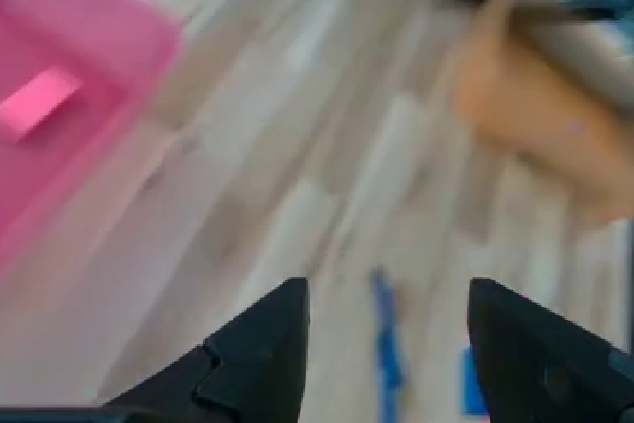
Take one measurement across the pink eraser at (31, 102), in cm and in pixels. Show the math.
True span ≈ 5.4 cm
Edge pixels: (2, 128), (68, 72)
Span in pixels = √((68 - 2)² + (128 - 72)²) = 87 px
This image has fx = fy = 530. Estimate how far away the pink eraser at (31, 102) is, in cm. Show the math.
Distance from the camera = focal length · true span / span in pixels = 530 · 5.4 / 87 = 32.9 cm
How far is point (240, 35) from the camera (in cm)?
43.0
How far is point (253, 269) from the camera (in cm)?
35.7
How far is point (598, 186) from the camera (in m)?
0.554
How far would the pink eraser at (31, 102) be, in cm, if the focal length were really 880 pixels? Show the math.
Distance from the camera = focal length · true span / span in pixels = 880 · 5.4 / 87 = 54.6 cm
